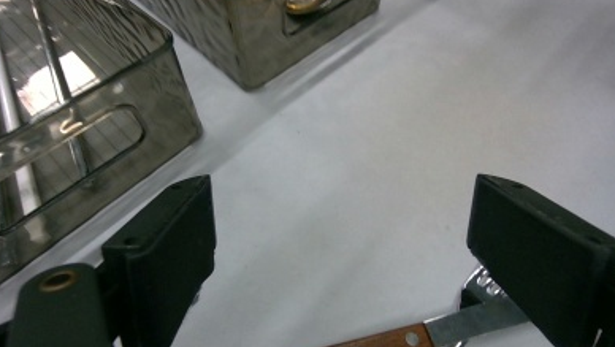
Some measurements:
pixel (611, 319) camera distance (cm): 6.1
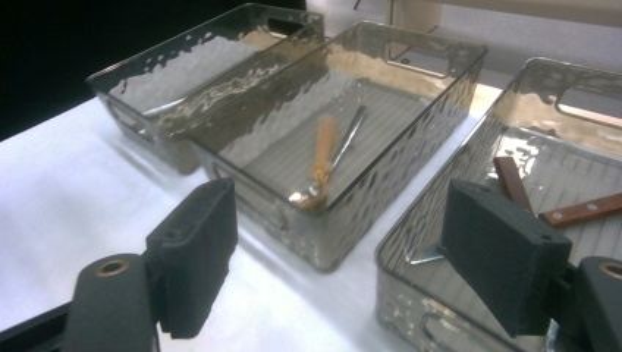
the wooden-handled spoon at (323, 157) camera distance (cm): 31.5
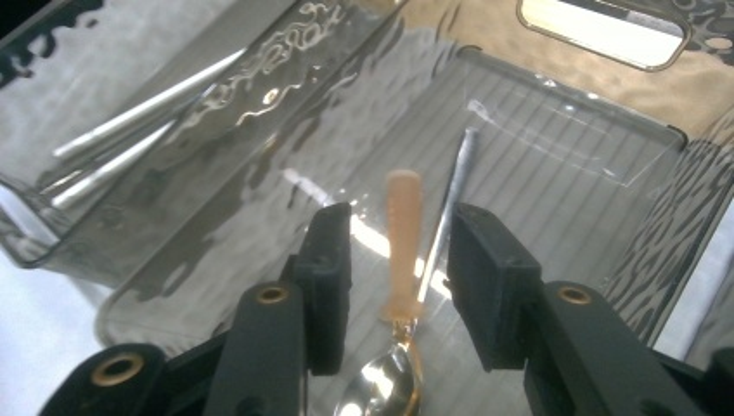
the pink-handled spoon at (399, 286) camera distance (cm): 19.3
